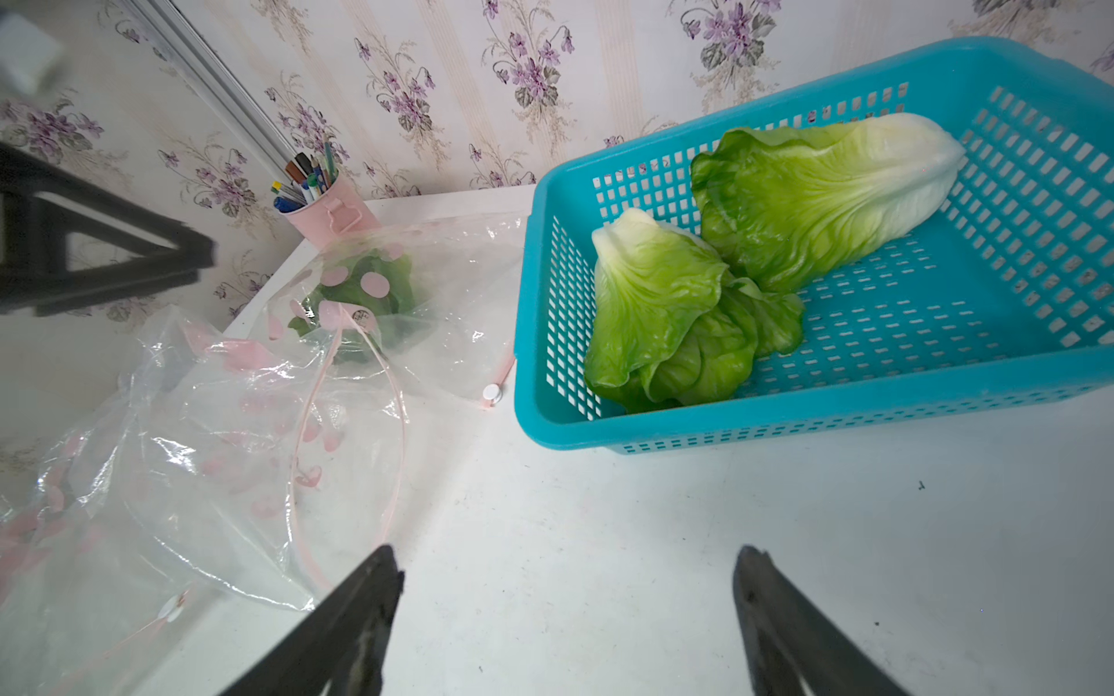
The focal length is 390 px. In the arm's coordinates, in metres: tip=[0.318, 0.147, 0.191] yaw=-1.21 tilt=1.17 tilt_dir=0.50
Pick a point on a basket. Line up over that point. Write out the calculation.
Basket: pixel (903, 337)
Going straight down, the gripper lands at: (662, 637)
Gap right in the image ≈ 0.197 m
Gap up in the image ≈ 0.162 m
Image right, in the arm's axes = (cos(yaw), sin(yaw)) = (cos(-1.21), sin(-1.21)) = (0.353, -0.936)
Image up, in the arm's axes = (-sin(yaw), cos(yaw)) = (0.936, 0.353)
Move = gap right × image right + gap up × image up = 0.197 × (0.353, -0.936) + 0.162 × (0.936, 0.353) = (0.221, -0.127) m
Target = tip + move = (0.318, 0.147) + (0.221, -0.127) = (0.539, 0.020) m
Length of the move = √(0.221² + (-0.127)²) = 0.255 m
Already lined up (within 0.02 m)? 0.255 ≥ 0.02, so no
